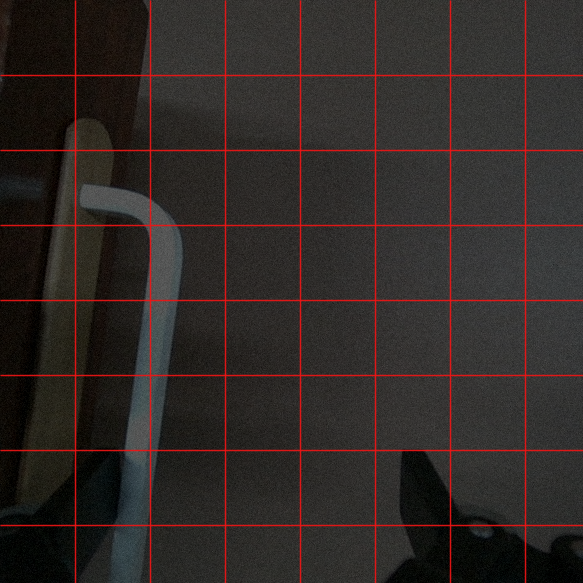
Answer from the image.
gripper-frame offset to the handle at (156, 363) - 3 centimeters left, 4 centimeters up, 2 centimeters back.
